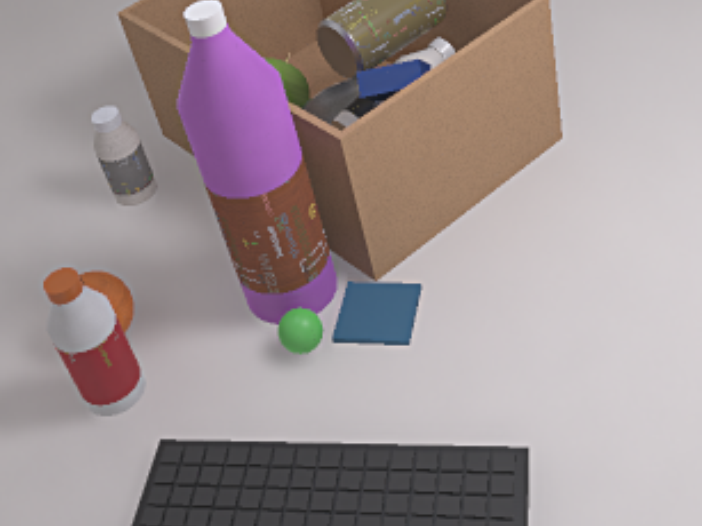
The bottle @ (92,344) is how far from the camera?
About 35.1 inches
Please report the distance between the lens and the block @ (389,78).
About 39.4 inches
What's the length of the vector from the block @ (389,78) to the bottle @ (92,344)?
About 14.3 inches
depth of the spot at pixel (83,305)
About 34.7 inches
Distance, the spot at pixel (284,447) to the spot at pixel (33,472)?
About 8.8 inches
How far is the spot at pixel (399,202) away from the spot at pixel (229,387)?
About 8.8 inches
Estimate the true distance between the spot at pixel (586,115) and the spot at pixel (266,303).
About 15.8 inches
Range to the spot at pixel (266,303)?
About 38.3 inches
